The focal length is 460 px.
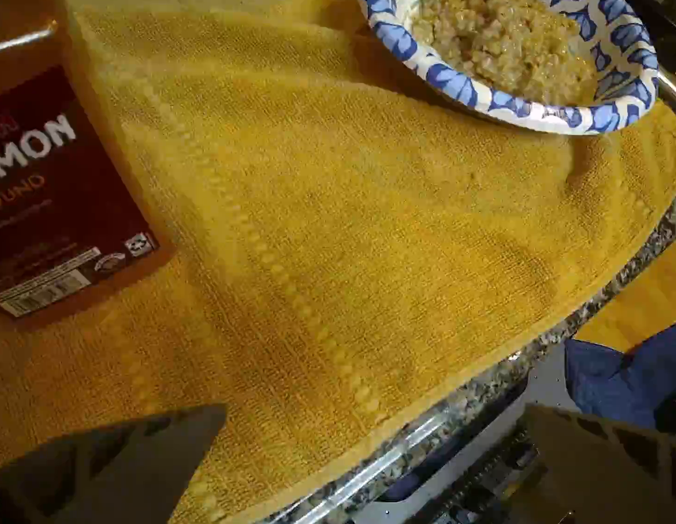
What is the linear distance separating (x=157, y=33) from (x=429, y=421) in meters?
0.25

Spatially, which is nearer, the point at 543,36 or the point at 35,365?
the point at 35,365

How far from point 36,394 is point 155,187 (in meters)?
0.10

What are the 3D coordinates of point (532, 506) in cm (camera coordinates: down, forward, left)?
(45.2, 76.0, -35.8)

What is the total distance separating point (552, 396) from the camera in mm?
1004

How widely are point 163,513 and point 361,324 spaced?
0.12 m

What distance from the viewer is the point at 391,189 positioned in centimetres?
22.8

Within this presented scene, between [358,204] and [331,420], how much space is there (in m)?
0.10

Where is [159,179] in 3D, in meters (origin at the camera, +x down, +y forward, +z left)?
(-0.040, 0.218, 0.086)

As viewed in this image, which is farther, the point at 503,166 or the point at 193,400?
the point at 503,166

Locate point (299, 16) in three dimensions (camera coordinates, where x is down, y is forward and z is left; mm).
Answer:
(-153, 278, 25)

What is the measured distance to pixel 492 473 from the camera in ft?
2.78

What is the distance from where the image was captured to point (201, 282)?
0.654 ft

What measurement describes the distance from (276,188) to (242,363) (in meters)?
0.09

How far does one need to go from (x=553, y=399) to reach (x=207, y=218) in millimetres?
1034

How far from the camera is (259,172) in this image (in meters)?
0.23

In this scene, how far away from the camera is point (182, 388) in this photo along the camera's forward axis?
180mm

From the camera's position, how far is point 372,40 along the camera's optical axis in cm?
25.4

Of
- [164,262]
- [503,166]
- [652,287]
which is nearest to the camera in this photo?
[164,262]

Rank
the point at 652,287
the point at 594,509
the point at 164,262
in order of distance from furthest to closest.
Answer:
the point at 652,287
the point at 164,262
the point at 594,509

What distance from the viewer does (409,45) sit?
21.1 cm

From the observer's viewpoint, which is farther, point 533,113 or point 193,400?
point 533,113

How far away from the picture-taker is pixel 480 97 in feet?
0.66
